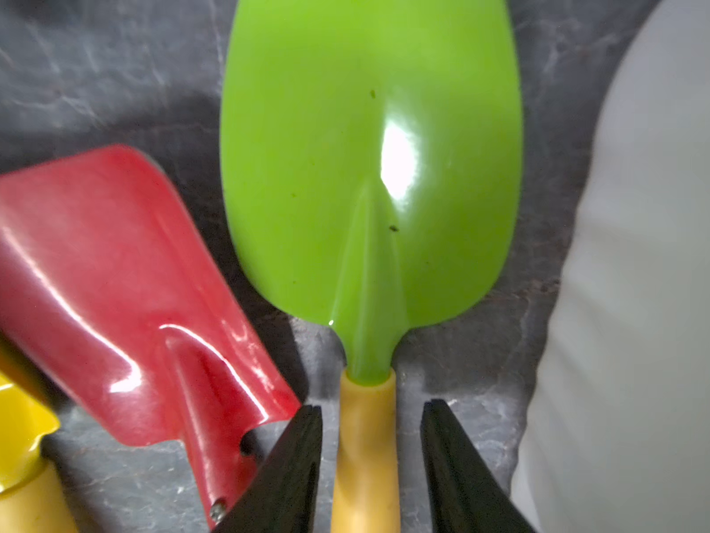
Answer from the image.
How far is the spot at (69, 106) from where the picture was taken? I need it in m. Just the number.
0.079

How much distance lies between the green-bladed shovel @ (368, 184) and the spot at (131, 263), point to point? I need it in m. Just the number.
0.064

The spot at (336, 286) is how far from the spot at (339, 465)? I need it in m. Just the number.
0.050

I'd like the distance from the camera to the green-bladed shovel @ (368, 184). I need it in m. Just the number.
0.072

